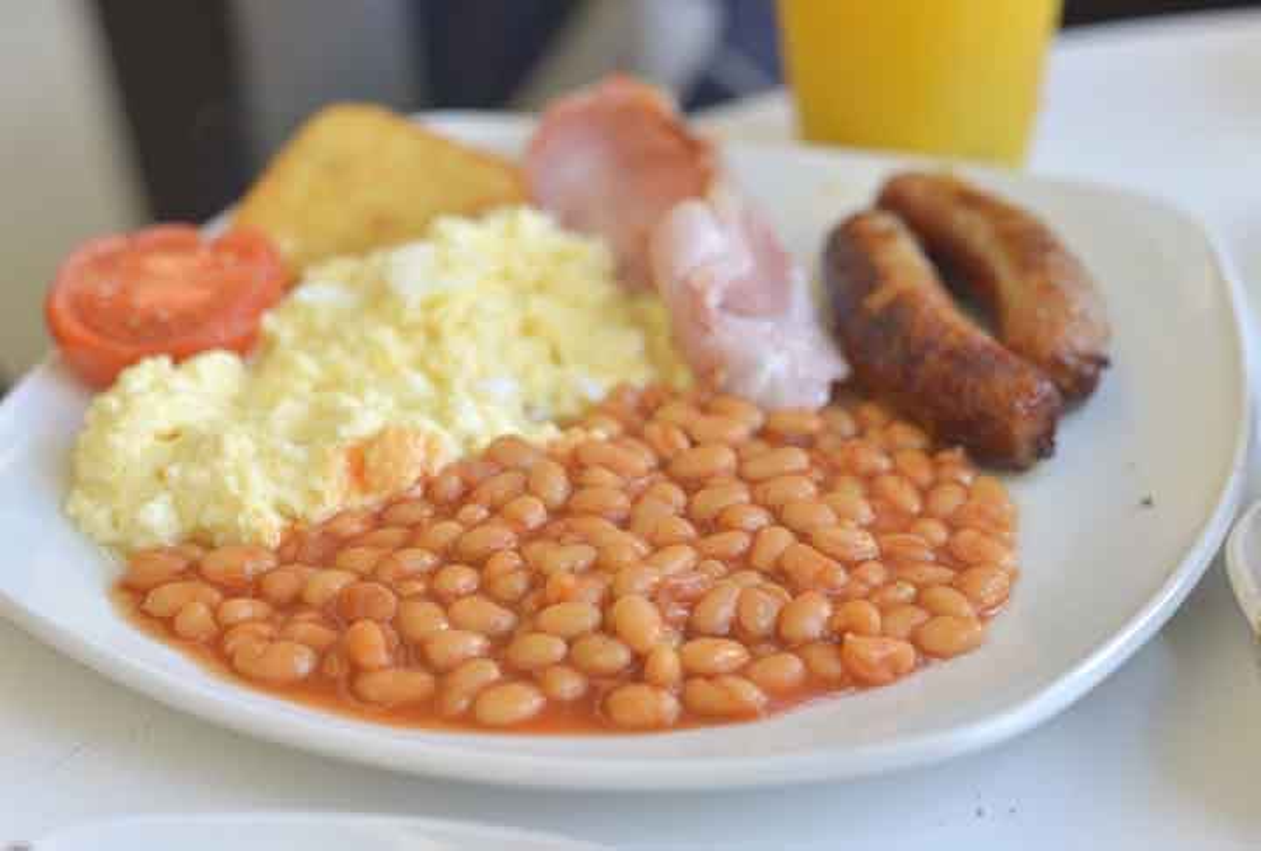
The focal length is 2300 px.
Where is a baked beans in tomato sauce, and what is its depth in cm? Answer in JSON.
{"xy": [613, 571], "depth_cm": 45.0}
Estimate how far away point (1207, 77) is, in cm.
66.8
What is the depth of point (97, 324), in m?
0.51
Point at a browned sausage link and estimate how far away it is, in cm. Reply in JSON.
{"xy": [932, 347], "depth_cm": 49.2}
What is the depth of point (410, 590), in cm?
45.1
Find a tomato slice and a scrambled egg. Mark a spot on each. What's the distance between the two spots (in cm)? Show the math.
Tomato slice: pixel (162, 296), depth ≈ 52.1 cm
Scrambled egg: pixel (366, 382), depth ≈ 49.5 cm
Offset across the image ≈ 5.3 cm
Depth offset = 52.1 − 49.5 = 2.6 cm
Total distance = √(offset across the image² + depth offset²) = √(5.3² + 2.6²) = 5.9 cm
